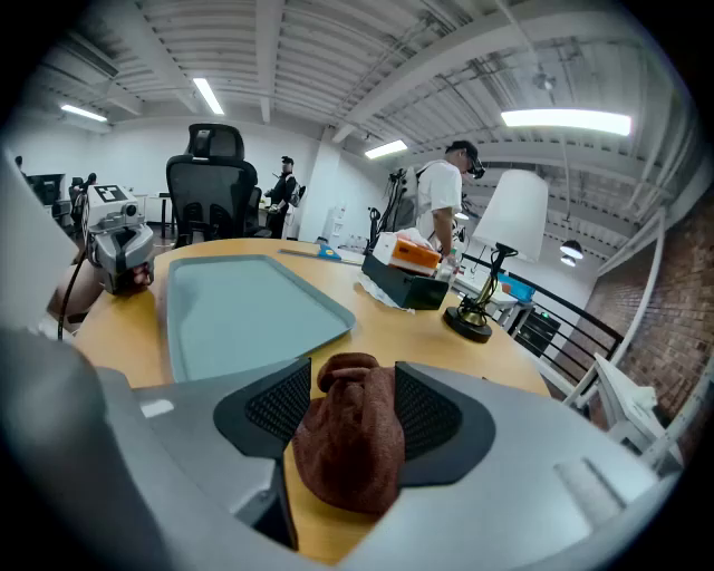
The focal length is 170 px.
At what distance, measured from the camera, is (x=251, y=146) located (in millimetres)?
2822

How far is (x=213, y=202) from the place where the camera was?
0.671m

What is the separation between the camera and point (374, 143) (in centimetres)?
339.7

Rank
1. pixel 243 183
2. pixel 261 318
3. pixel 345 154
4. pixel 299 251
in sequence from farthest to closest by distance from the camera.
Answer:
pixel 345 154, pixel 243 183, pixel 299 251, pixel 261 318

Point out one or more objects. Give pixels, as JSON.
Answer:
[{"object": "cloth", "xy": [348, 446]}]

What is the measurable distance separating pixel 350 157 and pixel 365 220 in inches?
66.51

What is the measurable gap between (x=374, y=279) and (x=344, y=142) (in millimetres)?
4600

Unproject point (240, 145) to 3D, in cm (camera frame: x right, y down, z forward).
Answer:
(-53.7, -63.5, 57.5)

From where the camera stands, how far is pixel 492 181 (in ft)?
9.304

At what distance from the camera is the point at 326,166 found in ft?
11.789

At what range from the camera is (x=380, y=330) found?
28.6cm

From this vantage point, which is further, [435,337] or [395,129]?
[395,129]

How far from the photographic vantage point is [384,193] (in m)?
4.420

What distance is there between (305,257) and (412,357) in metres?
0.462

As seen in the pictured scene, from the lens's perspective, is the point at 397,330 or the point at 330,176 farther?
the point at 330,176

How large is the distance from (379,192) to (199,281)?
4.908m

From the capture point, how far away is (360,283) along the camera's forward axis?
1.533 feet

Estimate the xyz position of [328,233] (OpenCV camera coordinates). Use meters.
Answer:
(-0.657, -1.182, 4.162)
